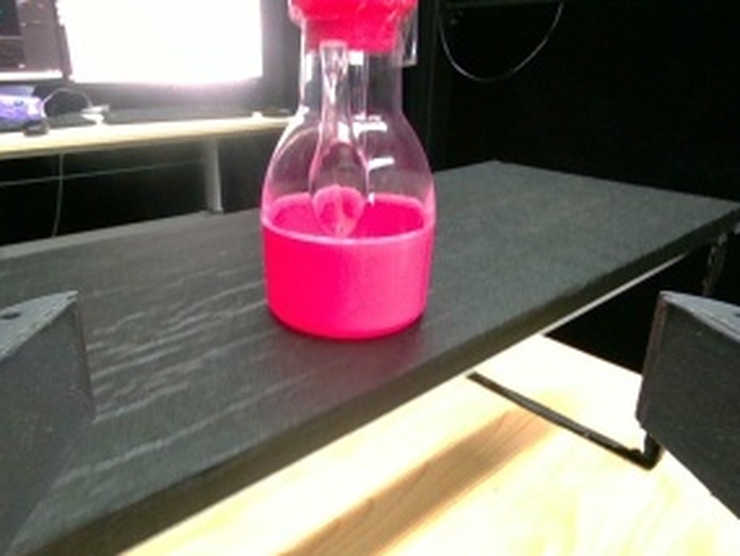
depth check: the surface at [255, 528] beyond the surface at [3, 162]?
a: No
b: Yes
a: No
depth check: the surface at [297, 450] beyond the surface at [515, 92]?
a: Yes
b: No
b: No
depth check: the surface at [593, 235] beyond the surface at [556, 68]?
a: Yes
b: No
b: No
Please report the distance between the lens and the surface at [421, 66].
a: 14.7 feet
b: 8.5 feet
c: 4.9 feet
c: 4.9 feet
